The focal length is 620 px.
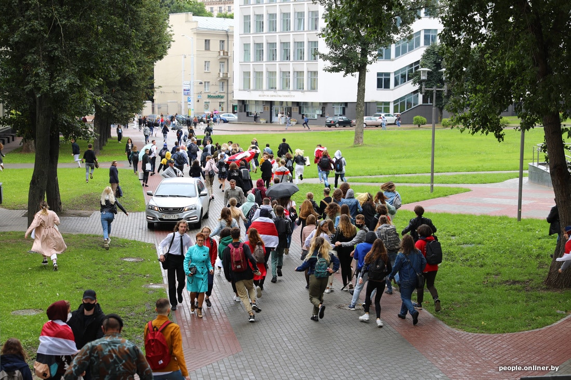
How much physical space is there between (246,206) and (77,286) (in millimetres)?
4542

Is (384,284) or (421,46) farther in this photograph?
(421,46)

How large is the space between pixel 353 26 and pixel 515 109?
3.94 m

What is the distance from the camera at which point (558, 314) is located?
36.4ft

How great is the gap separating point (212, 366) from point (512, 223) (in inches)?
521

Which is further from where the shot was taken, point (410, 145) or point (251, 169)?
point (410, 145)

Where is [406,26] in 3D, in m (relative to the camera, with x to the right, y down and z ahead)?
(8.77, -11.87, 45.16)

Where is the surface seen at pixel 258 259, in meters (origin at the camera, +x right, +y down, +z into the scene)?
(-0.50, 1.30, 11.69)

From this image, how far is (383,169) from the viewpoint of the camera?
115ft

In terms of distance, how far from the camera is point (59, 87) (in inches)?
647

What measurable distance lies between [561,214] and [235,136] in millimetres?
50435

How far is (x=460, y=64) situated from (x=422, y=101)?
68048mm

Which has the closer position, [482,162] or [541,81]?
[541,81]

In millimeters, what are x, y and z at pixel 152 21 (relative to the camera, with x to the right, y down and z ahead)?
(-9685, -12272, 45406)

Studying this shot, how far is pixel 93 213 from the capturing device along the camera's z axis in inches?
887

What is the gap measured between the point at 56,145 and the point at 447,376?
16595mm

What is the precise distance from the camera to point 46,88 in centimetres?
1634

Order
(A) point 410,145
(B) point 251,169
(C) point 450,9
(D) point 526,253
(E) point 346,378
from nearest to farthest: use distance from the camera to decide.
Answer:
(E) point 346,378 → (C) point 450,9 → (D) point 526,253 → (B) point 251,169 → (A) point 410,145

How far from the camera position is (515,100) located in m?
13.5

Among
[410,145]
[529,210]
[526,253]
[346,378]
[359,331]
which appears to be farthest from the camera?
[410,145]

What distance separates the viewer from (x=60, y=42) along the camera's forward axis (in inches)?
679

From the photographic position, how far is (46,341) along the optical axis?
23.2 ft

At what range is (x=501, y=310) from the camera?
37.4 feet
